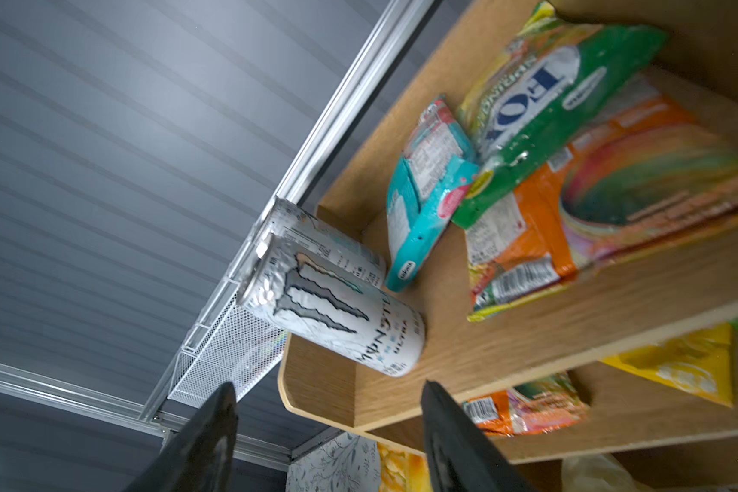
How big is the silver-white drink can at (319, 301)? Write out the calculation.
Real size ≈ 14.3 cm
Opposite edges: (253, 267), (420, 353)
Size in pixels = √((420 - 253)² + (353 - 267)²) = 188 px
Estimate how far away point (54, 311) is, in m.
0.598
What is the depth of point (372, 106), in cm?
35.2
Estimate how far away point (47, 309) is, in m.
0.596
